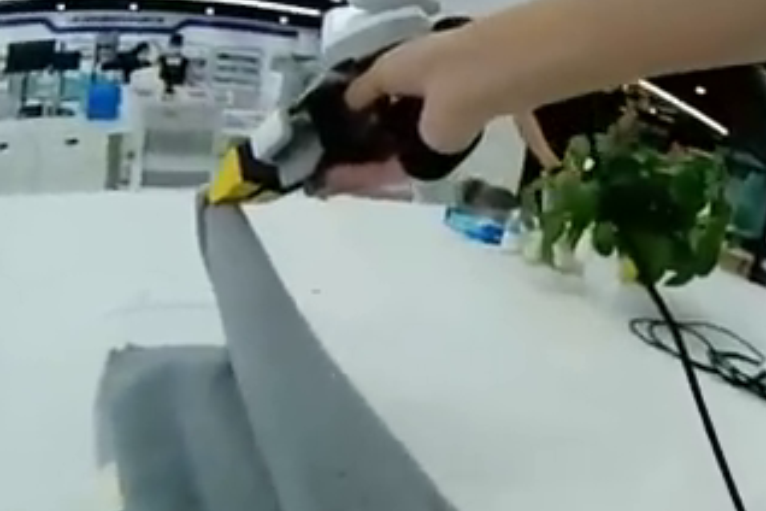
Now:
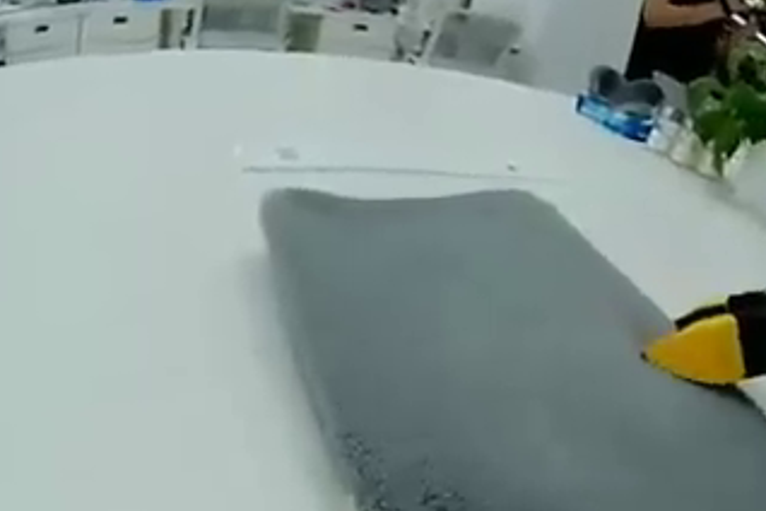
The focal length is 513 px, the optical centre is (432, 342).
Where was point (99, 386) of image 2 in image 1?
[8, 428]
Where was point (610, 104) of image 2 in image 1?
[473, 213]
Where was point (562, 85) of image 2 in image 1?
hidden
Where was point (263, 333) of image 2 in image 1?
[89, 407]
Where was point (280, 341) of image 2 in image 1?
[96, 411]
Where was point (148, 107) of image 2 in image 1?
[66, 254]
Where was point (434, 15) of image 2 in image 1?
hidden
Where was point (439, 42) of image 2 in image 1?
hidden
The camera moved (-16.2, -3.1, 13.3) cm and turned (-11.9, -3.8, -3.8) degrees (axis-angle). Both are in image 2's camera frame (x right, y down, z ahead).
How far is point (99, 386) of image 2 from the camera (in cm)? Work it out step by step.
Match in image 1: (8, 428)
Lens distortion: too large to triangulate
Depth ≈ 15.0 cm
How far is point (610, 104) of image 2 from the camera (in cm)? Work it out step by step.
Match in image 1: (473, 213)
Lens distortion: too large to triangulate
Depth ≈ 86.1 cm
